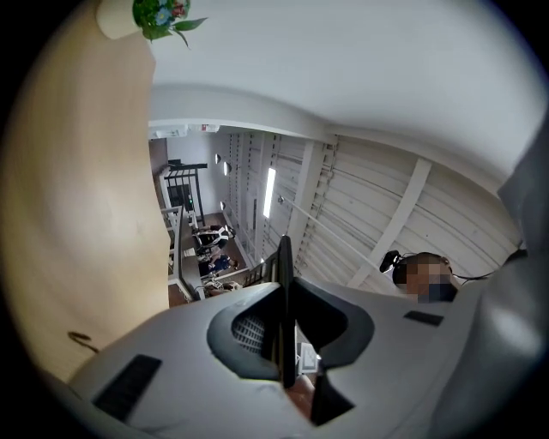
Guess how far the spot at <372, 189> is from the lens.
1.60 m.
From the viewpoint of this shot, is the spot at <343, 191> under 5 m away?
Yes.
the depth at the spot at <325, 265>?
2.52 m.
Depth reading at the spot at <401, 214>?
1.13 m.
